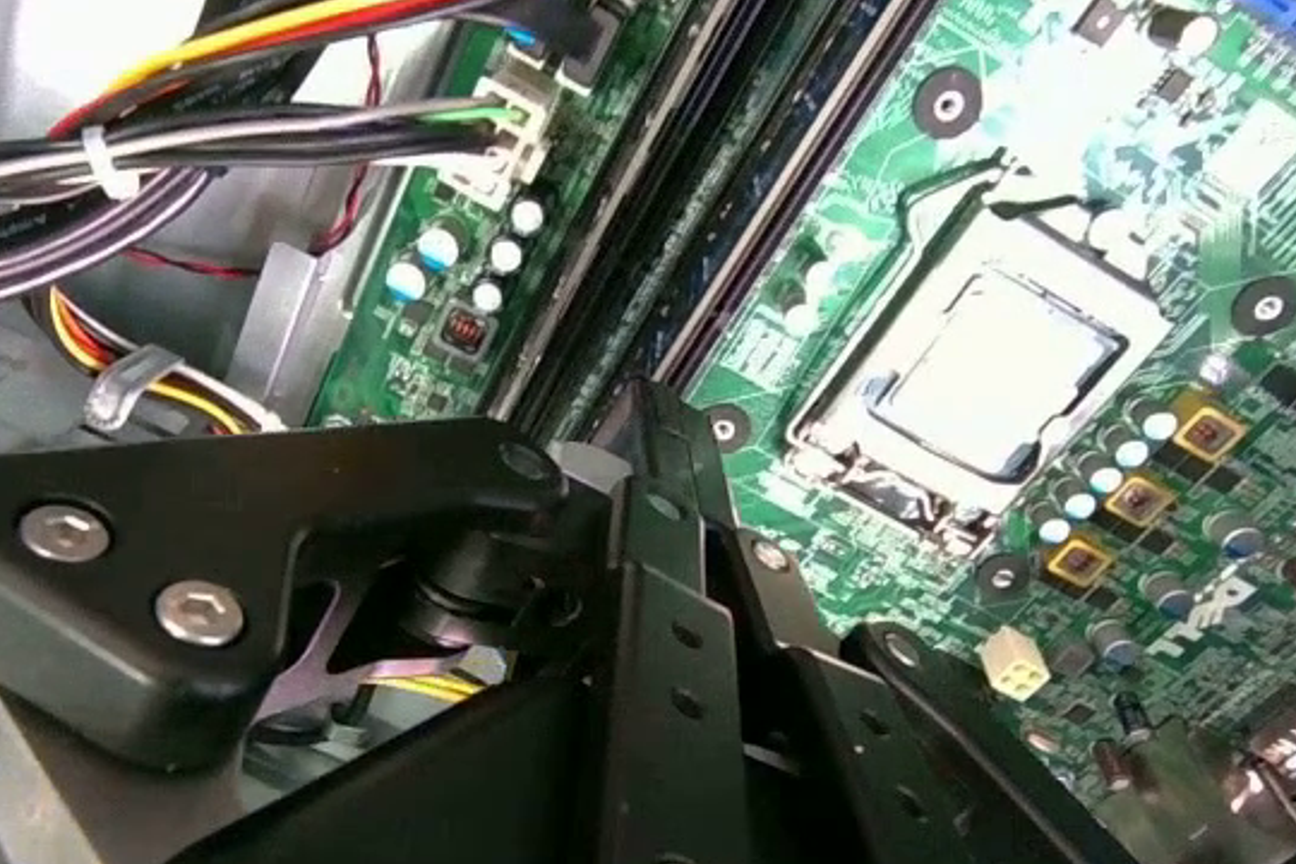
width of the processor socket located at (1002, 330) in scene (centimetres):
5.1
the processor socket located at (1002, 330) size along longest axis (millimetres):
72
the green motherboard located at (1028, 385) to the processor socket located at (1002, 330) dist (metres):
0.014
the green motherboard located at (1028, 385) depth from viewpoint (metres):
0.188
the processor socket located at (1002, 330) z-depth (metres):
0.183
